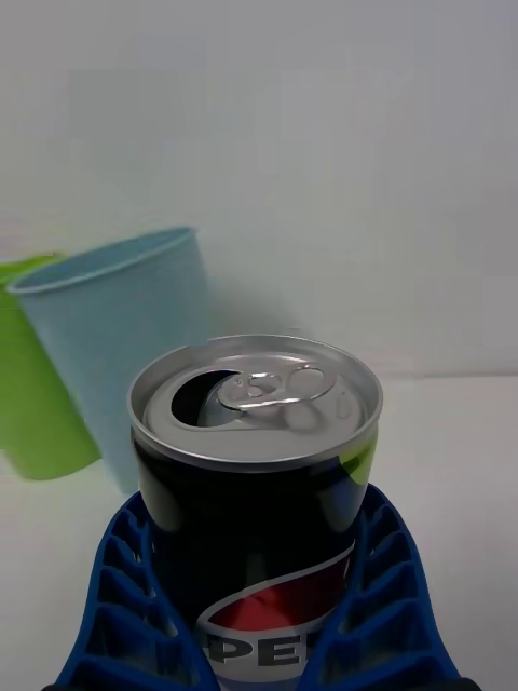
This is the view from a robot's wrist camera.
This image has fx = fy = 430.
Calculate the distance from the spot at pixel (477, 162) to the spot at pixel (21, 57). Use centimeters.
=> 49.7 centimeters
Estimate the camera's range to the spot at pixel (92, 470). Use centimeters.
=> 48.7 centimeters
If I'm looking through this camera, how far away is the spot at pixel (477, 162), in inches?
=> 14.4 inches
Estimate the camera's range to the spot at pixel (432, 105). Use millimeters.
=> 358 millimeters
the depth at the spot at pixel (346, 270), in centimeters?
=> 45.4 centimeters
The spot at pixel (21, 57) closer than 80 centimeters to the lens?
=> yep
